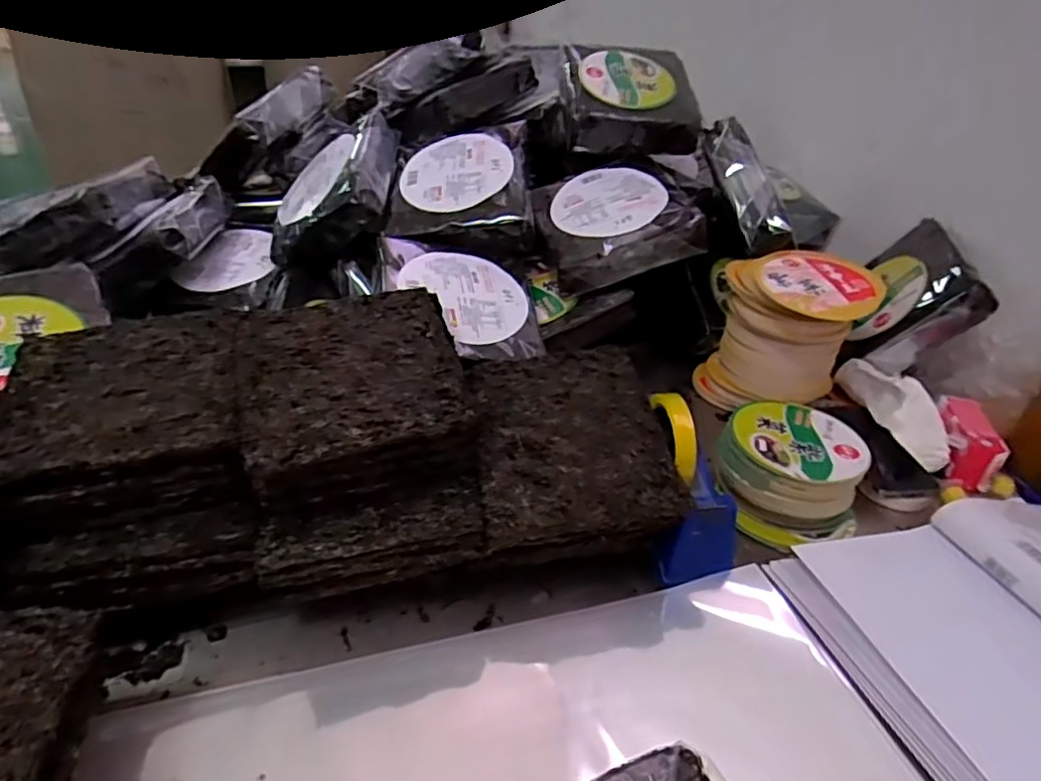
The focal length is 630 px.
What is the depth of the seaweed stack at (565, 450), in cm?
59.5
